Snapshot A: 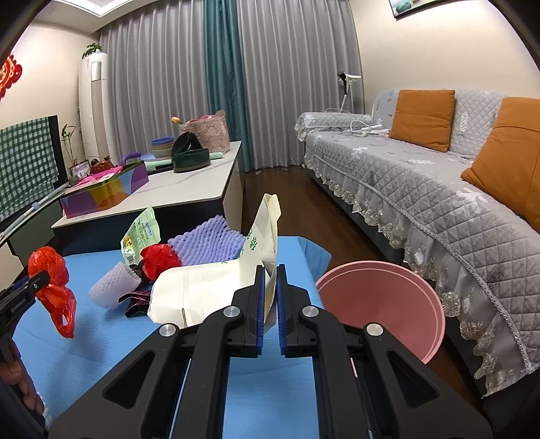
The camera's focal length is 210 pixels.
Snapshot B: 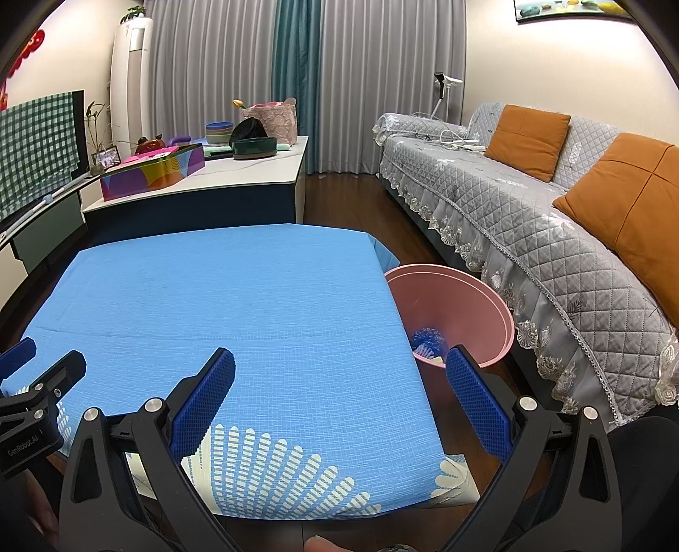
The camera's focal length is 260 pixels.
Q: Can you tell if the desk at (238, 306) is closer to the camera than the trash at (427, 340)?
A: yes
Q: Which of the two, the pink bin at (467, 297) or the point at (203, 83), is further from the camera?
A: the point at (203, 83)
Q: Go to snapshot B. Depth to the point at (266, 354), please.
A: 266 millimetres
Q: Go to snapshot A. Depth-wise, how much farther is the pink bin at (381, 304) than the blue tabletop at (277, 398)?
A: 228 millimetres
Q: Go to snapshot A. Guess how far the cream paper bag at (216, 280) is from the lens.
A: 169 millimetres
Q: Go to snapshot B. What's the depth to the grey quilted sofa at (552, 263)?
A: 408 millimetres
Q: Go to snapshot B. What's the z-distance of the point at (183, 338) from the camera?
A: 271 millimetres
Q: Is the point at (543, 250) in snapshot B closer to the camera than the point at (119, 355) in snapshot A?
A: no
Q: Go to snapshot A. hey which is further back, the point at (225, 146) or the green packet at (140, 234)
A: the point at (225, 146)
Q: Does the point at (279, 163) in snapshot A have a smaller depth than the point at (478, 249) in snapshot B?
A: no
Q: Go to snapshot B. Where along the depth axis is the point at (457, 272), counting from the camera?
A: 473 millimetres
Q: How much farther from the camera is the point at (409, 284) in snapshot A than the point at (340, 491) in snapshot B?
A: 172 millimetres
